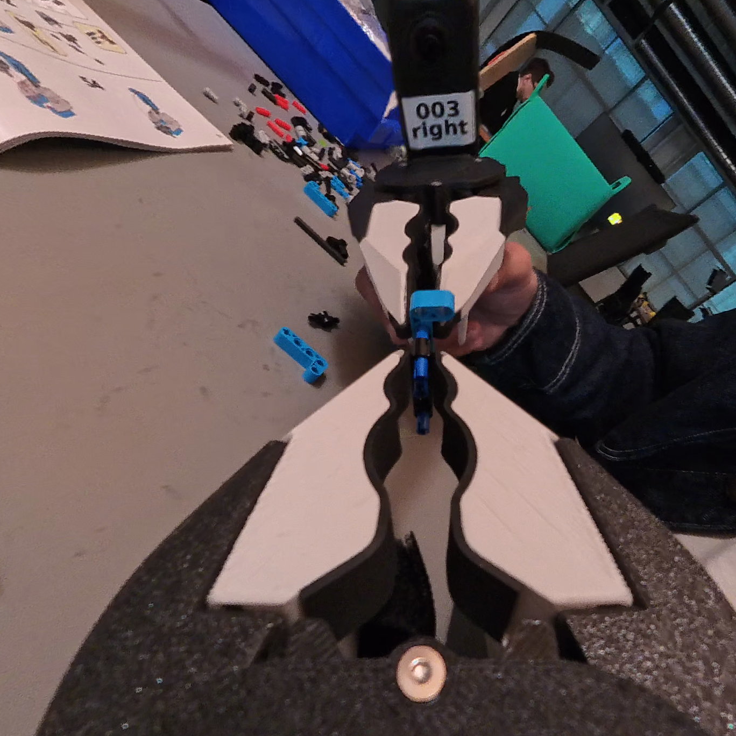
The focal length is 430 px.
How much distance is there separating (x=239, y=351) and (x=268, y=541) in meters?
0.160

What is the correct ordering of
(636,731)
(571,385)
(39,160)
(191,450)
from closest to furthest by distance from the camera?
(636,731) < (191,450) < (39,160) < (571,385)

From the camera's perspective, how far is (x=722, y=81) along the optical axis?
13.678ft

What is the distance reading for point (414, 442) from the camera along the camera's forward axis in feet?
0.874

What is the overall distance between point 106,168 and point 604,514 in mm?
274

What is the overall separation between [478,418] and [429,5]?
0.206 m

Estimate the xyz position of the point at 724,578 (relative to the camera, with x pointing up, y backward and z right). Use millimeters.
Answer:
(-139, -245, 234)

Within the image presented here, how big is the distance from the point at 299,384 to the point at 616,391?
280 millimetres

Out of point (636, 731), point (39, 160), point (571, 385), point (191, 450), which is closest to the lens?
point (636, 731)

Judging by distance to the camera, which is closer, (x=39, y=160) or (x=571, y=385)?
(x=39, y=160)

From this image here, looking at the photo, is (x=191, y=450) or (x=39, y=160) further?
(x=39, y=160)

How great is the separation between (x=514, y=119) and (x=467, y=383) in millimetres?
1502

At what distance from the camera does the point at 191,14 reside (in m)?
0.467

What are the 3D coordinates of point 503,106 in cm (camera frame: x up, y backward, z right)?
(145.3, -244.6, 78.4)

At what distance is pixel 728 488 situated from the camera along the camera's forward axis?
27.9cm

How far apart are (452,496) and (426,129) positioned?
21.4 centimetres

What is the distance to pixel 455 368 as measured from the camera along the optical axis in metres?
0.118

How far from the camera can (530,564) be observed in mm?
64

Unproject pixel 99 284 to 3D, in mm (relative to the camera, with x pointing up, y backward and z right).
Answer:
(32, -197, -107)

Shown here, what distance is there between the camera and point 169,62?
0.369 metres

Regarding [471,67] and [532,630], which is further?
[471,67]

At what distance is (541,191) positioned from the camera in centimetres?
134.9

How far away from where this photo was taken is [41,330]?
0.555ft
